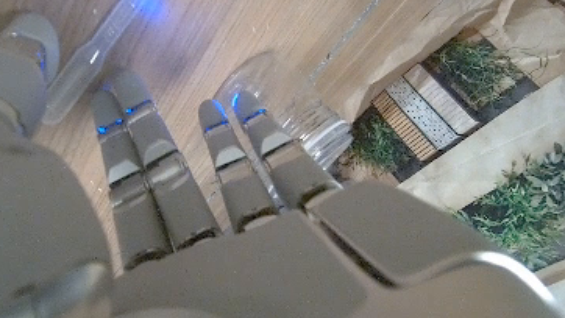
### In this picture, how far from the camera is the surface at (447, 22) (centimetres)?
It's 60.3cm away.

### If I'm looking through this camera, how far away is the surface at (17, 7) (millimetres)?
Somewhere near 104mm.

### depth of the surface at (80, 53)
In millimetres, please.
Somewhere near 135mm.

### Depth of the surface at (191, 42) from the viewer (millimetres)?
Roughly 196mm.

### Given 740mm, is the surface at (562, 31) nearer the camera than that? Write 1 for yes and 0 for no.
1

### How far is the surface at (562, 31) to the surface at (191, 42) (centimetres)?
53.2cm

